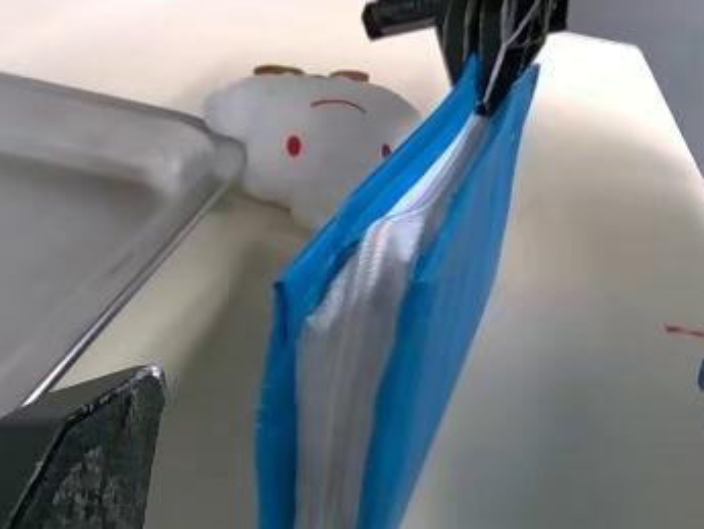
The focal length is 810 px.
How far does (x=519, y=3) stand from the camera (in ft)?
0.847

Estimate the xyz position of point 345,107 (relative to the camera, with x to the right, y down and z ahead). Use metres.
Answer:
(-0.002, -0.060, 0.313)

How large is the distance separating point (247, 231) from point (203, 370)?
90mm

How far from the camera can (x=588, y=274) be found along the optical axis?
31.5cm

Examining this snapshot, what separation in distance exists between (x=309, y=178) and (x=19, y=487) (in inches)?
9.80

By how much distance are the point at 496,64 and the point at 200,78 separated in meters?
0.257

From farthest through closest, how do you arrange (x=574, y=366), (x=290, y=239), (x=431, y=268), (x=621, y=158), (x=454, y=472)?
1. (x=621, y=158)
2. (x=290, y=239)
3. (x=574, y=366)
4. (x=454, y=472)
5. (x=431, y=268)

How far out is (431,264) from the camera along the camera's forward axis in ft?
0.476

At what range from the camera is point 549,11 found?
0.906ft

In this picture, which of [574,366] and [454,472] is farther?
[574,366]

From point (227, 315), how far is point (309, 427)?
118 mm

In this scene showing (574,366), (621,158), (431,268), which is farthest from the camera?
(621,158)

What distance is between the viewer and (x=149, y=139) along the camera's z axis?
13.36 inches

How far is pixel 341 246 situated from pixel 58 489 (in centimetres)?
8.0

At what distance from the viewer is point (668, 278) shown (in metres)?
0.320

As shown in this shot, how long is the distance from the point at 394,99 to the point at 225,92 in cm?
6.8

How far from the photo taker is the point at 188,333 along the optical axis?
24.6 centimetres

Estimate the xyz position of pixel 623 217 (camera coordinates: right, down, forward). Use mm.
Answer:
(125, -21, 369)

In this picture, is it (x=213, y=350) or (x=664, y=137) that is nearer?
(x=213, y=350)

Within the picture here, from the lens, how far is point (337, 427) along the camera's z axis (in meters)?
0.144

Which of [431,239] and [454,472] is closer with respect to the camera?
[431,239]

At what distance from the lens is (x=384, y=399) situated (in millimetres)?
143

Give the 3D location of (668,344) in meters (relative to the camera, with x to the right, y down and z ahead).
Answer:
(0.110, 0.028, 0.275)
